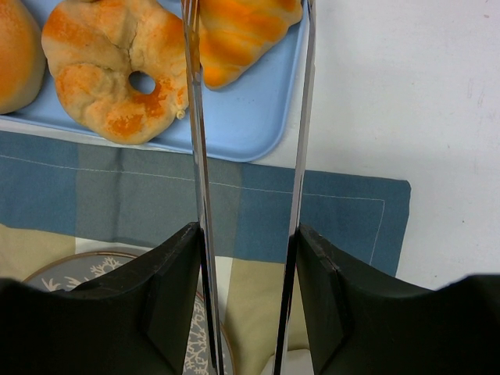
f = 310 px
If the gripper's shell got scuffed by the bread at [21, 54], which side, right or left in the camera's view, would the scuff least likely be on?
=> right
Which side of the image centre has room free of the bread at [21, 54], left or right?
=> right
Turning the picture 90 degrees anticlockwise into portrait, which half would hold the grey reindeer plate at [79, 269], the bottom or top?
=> bottom
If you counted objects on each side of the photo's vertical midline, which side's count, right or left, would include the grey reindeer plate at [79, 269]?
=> left
